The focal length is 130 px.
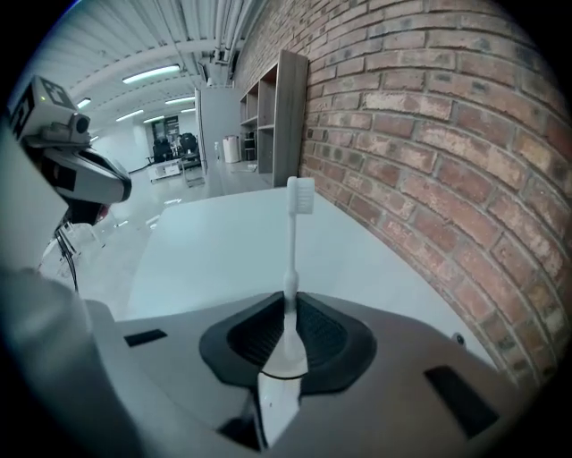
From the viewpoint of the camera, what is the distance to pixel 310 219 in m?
0.399

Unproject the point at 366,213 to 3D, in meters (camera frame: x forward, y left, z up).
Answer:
(0.363, -0.228, 0.043)

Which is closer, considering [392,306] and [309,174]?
[392,306]

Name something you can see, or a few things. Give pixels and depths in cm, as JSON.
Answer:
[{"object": "white toothbrush", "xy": [292, 242], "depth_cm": 10.8}]

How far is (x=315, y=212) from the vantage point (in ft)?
1.420

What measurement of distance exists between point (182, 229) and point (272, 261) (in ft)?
0.908

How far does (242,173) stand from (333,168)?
0.592 meters

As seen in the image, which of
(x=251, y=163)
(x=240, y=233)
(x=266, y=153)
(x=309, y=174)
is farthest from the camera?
(x=251, y=163)

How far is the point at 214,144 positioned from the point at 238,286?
63.75 inches

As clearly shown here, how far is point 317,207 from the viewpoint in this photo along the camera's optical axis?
18.21 inches

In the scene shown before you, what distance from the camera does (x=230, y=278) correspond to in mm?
231

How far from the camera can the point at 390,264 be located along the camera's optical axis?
273mm

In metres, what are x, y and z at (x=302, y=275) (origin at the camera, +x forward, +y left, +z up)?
(0.251, -0.026, -0.092)

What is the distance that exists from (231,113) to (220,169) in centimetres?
86.4

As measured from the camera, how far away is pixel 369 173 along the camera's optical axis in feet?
1.060

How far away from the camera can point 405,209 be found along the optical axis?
25.8cm

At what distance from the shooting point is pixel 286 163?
0.584 m
